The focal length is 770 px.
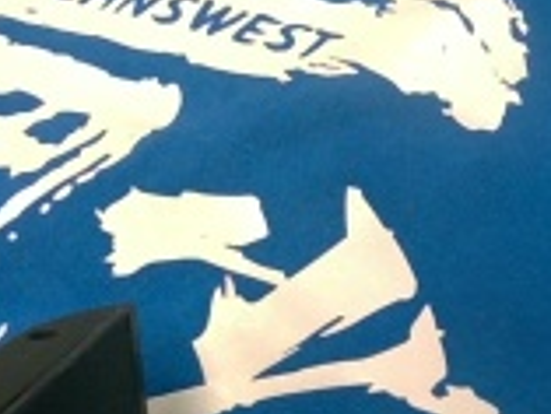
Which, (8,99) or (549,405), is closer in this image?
(549,405)

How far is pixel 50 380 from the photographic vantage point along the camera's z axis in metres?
0.07

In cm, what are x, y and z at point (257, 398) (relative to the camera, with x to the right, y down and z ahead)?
(-0.2, 2.1, 8.4)

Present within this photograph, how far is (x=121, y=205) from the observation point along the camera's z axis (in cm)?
10.2

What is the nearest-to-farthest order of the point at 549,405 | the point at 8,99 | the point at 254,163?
the point at 549,405 → the point at 254,163 → the point at 8,99

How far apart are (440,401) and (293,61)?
6.7cm

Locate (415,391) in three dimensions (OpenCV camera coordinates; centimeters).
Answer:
(1.5, 2.0, 8.1)

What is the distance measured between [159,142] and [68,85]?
0.03 m

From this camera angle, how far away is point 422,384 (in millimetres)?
82

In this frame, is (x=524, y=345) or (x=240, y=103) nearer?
(x=524, y=345)

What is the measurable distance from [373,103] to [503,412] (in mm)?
45

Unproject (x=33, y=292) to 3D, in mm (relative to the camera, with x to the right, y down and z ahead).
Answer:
(-28, 11, 98)

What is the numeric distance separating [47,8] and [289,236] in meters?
0.07

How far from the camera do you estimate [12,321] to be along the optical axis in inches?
3.79

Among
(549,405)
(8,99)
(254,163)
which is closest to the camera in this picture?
(549,405)

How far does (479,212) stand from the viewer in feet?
0.30

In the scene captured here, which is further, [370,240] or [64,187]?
[64,187]

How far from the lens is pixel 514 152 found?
0.10 meters

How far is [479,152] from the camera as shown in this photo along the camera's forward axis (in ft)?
0.32

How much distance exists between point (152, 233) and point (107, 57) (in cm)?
4.8

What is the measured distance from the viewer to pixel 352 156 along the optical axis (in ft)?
0.33

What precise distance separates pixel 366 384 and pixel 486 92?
4.4 cm

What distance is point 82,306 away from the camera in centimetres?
9.5
